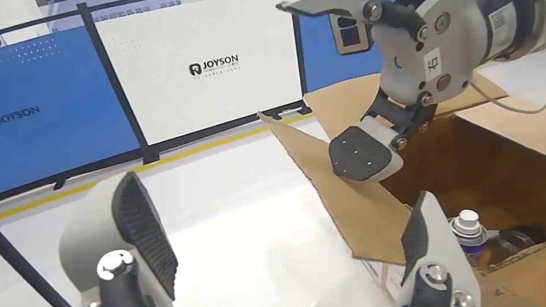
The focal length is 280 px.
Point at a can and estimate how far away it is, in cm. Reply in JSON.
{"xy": [466, 221], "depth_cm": 28.1}
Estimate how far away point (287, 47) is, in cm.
238.9
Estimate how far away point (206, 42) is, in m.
2.136
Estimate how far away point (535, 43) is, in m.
0.177
